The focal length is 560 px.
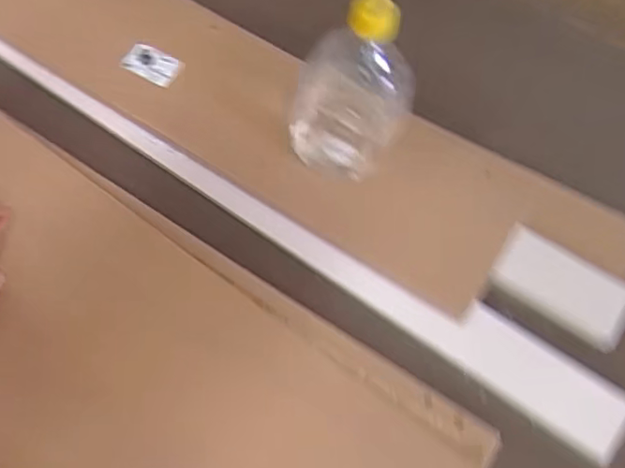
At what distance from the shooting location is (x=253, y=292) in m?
0.55

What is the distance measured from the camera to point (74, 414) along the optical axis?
0.49m

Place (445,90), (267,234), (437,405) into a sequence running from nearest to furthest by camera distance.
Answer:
(437,405) < (267,234) < (445,90)

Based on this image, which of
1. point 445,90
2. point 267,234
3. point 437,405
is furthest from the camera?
point 445,90

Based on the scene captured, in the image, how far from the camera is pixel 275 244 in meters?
0.58

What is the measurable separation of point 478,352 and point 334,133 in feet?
0.81

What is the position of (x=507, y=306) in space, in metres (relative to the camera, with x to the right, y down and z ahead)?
(0.185, 0.070, 0.554)

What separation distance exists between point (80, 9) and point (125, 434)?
48.6cm

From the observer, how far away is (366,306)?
0.56m

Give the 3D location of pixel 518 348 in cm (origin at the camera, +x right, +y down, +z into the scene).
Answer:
(19.2, 10.9, 54.4)

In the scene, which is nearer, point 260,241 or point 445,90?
point 260,241

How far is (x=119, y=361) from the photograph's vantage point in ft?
1.70

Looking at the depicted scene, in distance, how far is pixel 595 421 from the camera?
527 mm

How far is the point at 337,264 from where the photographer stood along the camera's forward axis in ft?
1.87

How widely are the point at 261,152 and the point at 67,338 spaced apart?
273 millimetres

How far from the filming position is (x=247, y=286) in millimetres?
554

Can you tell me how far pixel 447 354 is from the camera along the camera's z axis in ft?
1.79

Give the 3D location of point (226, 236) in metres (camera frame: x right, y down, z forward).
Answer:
(-0.094, 0.003, 0.597)

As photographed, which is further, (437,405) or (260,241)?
(260,241)

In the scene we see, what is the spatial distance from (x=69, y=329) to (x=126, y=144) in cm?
22.0

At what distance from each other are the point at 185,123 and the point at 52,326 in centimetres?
25.4

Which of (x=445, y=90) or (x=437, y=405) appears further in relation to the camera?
(x=445, y=90)

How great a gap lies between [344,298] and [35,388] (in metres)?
0.31
